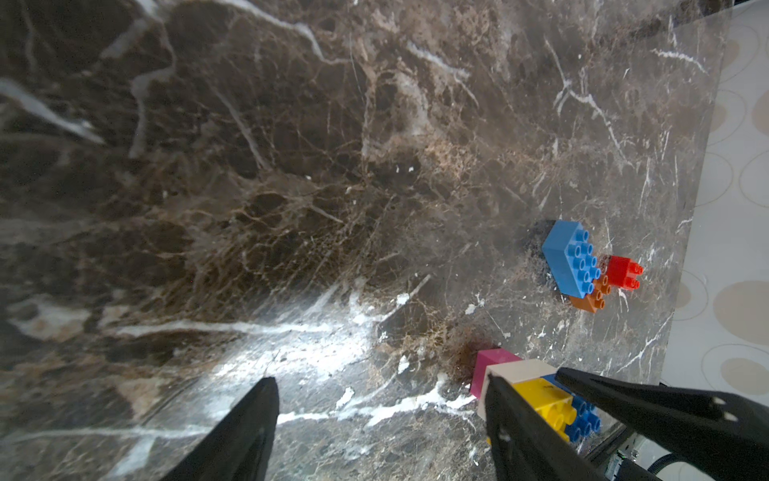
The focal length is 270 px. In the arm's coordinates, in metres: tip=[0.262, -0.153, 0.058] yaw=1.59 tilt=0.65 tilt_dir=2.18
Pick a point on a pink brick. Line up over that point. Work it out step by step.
Pink brick: pixel (492, 356)
Where the gripper would land: (329, 336)
Offset right in the image ~ 0.123 m
Offset up in the image ~ -0.042 m
Image right, in the arm's axes = (cos(yaw), sin(yaw)) = (cos(1.59), sin(1.59)) = (-0.019, 1.000)
Image up, in the arm's axes = (-sin(yaw), cos(yaw)) = (-1.000, -0.019)
Move = offset right * image right + offset up * image up = 0.123 * (-0.019, 1.000) + (-0.042) * (-1.000, -0.019) = (0.040, 0.124) m
New position = tip + move = (0.262, -0.153) + (0.040, 0.124) = (0.302, -0.029) m
Length of the move = sqrt(0.040**2 + 0.124**2) = 0.130 m
Lined up before the move (within 0.02 m)? 0.130 >= 0.02, so no
